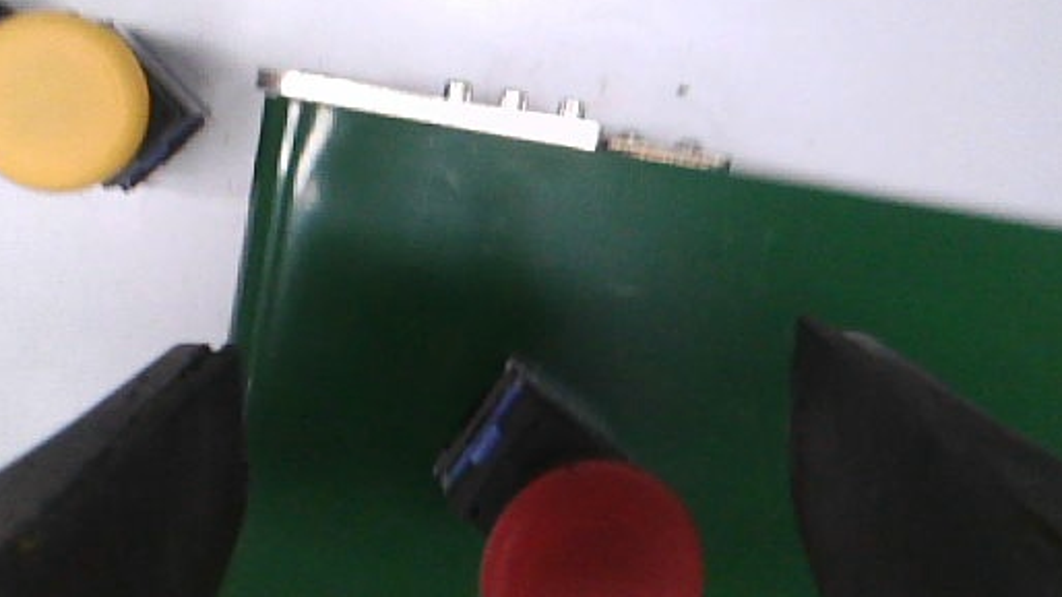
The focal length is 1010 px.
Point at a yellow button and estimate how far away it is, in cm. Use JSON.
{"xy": [50, 93], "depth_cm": 22.5}
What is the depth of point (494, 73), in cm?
30.5
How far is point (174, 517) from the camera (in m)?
0.098
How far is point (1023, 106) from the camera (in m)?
0.328
